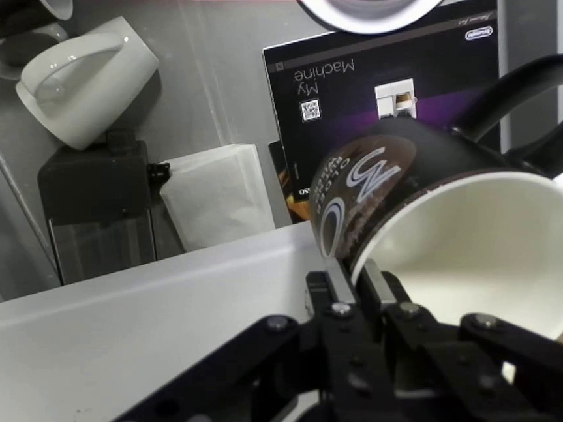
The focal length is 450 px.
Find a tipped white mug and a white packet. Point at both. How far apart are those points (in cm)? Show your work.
Tipped white mug: at (92, 91), depth ≈ 35.4 cm
White packet: at (219, 195), depth ≈ 42.9 cm
Offset in the image plane ≈ 12.0 cm
Depth offset = 42.9 − 35.4 = 7.5 cm
Straight-line distance = √(offset in the image plane² + depth offset²) = √(12.0² + 7.5²) = 14.2 cm
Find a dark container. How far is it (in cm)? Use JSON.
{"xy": [95, 180], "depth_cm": 36.9}
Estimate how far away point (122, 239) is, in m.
0.41
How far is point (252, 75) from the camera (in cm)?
41.3
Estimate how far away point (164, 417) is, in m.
0.09
